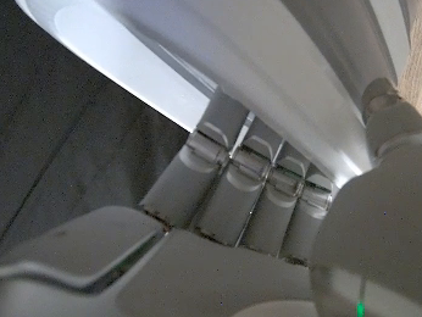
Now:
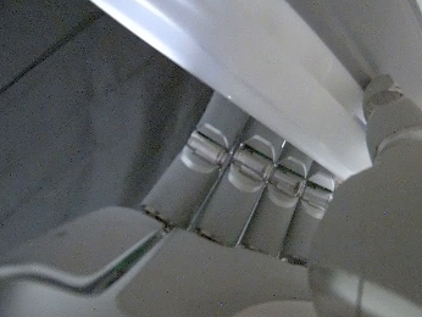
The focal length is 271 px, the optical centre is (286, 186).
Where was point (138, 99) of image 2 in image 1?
[122, 175]
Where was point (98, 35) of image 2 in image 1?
[78, 142]
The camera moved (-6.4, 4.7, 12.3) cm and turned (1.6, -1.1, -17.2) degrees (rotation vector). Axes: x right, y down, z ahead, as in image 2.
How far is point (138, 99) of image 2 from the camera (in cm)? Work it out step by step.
Match in image 1: (122, 175)
Lens distortion: small, but non-square pixels can throw off triangulation
Estimated depth ≈ 59.6 cm
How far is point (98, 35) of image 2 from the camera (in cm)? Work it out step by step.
Match in image 1: (78, 142)
Lens distortion: small, but non-square pixels can throw off triangulation
Estimated depth ≈ 48.7 cm
